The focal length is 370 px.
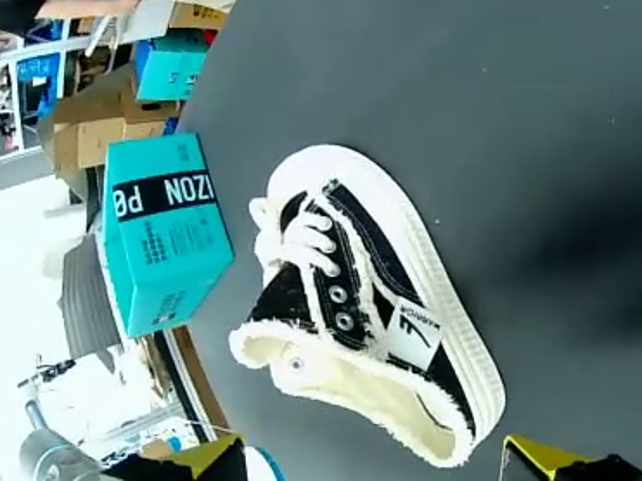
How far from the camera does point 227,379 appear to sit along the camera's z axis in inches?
24.84

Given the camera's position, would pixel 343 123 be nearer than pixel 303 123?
Yes

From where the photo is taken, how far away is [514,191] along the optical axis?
0.631 ft

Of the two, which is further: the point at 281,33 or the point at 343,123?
the point at 281,33

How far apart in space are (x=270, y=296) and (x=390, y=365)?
79 millimetres

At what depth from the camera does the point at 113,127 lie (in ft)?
5.095

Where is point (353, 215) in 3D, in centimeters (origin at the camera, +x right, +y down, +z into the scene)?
(2.1, -1.7, 24.0)

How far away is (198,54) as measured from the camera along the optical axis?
1.294 meters

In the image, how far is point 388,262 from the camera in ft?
0.744

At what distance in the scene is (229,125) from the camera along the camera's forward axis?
1.487 feet

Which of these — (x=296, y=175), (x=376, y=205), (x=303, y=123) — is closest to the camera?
(x=376, y=205)

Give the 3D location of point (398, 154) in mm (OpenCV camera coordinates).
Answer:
(55, -63, 256)

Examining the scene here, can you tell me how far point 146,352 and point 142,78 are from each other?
42.71 inches

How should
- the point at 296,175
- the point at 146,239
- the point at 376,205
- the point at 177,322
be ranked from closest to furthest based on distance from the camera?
the point at 376,205 → the point at 296,175 → the point at 146,239 → the point at 177,322

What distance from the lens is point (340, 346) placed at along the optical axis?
0.185 meters

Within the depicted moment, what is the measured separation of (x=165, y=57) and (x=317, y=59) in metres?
1.252

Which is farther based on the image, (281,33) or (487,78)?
(281,33)

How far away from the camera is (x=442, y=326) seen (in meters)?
0.210

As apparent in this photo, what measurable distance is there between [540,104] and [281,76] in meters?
0.261

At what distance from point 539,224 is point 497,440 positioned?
16.4cm

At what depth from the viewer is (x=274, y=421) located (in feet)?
1.668

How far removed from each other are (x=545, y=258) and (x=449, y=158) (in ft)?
0.293

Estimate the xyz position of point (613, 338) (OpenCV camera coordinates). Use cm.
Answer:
(16.3, 4.9, 15.0)
